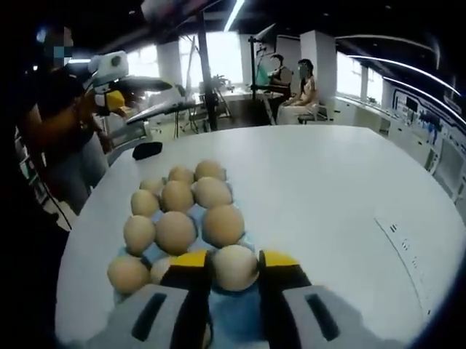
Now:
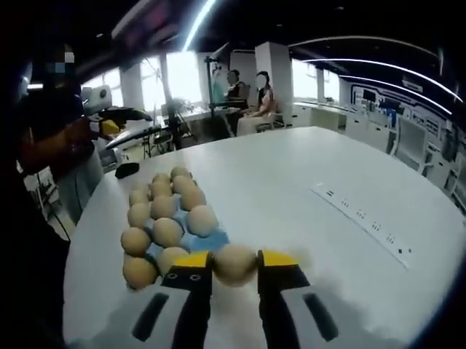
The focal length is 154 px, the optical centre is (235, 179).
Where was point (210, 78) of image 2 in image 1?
[253, 59]
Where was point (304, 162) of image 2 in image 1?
[364, 175]
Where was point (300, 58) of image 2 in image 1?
[346, 52]
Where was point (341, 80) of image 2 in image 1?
[385, 82]
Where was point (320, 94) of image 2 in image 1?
[363, 93]
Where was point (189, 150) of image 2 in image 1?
[226, 133]
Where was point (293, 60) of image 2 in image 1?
[339, 53]
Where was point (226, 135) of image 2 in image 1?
[266, 121]
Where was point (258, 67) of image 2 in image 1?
[303, 55]
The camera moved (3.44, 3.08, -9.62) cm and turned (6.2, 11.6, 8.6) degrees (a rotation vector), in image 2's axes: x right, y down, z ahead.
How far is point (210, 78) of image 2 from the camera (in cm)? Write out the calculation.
Match in image 1: (253, 59)
Lens distortion: too large to triangulate
Depth ≈ 148.6 cm
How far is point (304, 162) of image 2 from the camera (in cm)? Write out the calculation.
Match in image 1: (364, 175)
Lens distortion: too large to triangulate
Depth ≈ 40.9 cm
